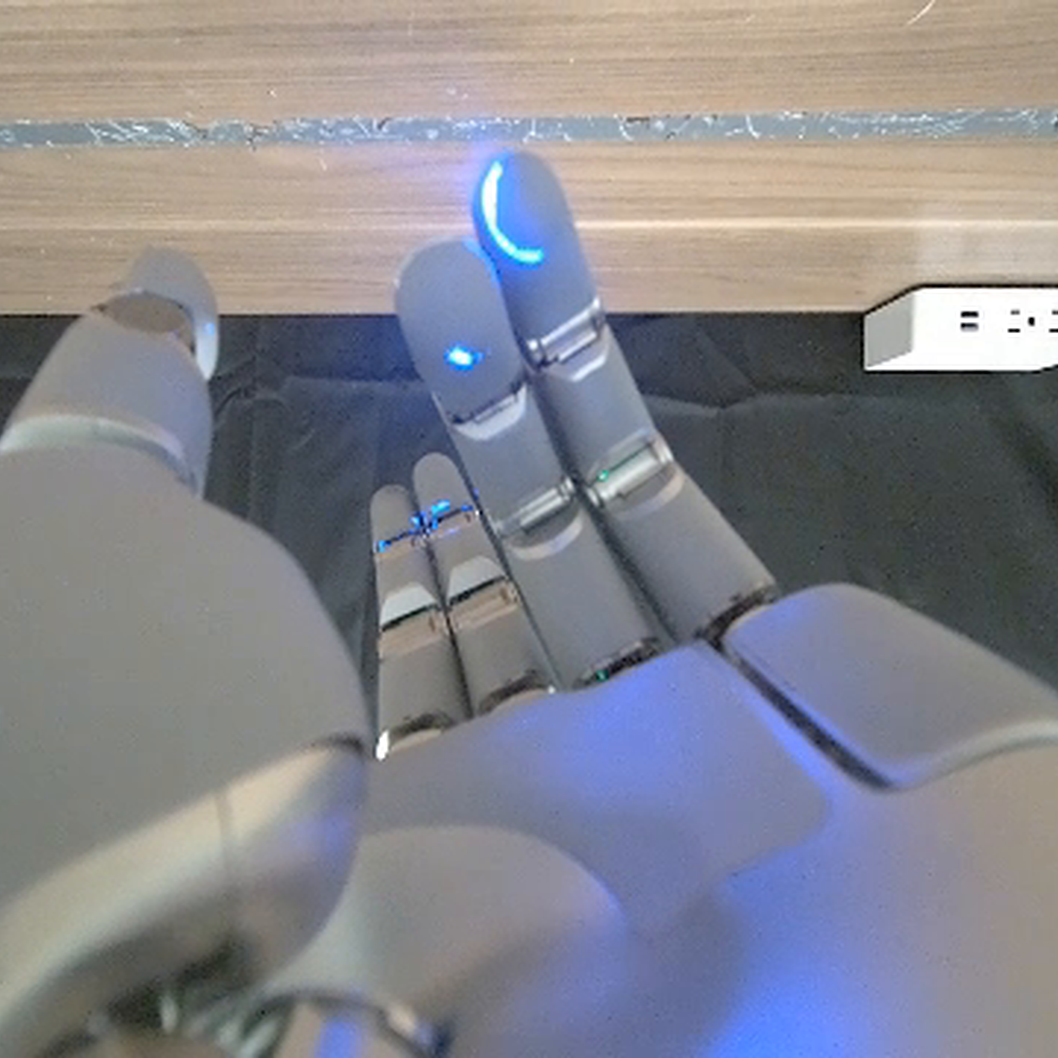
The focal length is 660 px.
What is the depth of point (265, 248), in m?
0.410
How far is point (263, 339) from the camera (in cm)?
55.0
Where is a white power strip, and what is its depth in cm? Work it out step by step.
Location: (947, 327)
Opposite edges: (983, 289), (983, 368)
Apparent size = 368 - 289 = 79 px
Real size ≈ 5.8 cm
Distance = focal length · real size / apparent size = 660 · 5.8 / 79 = 48.5 cm
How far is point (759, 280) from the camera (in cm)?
46.6
